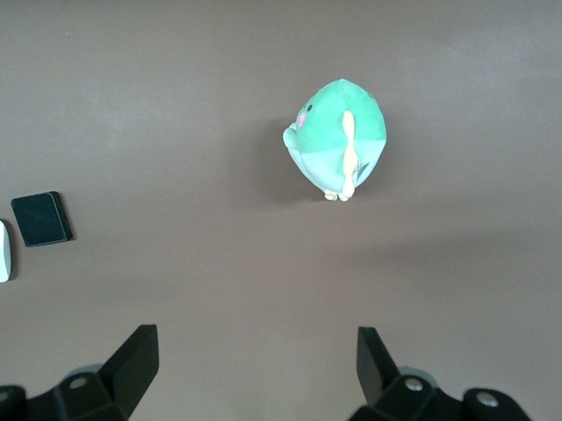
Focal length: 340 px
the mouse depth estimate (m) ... 0.565
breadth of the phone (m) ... 0.077
